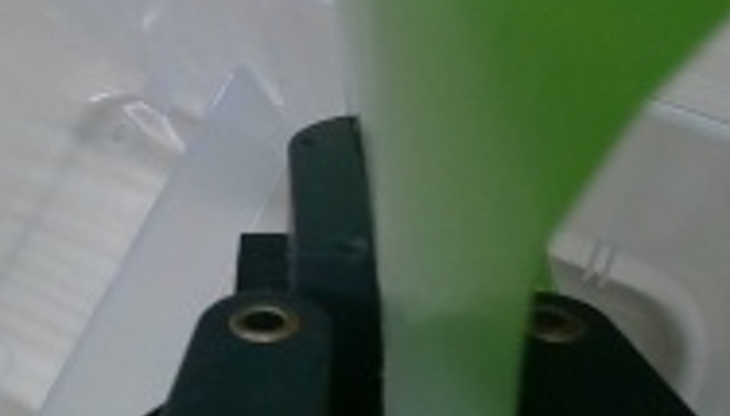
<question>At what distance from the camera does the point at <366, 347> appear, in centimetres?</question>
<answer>8.4 centimetres</answer>
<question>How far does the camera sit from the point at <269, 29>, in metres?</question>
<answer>0.213 metres</answer>
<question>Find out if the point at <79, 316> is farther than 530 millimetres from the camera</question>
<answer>no</answer>
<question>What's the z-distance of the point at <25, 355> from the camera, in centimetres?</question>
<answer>27.2 centimetres</answer>
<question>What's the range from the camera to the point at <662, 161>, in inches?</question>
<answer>7.3 inches</answer>
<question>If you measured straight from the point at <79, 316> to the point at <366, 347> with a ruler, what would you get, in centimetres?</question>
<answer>21.3 centimetres</answer>
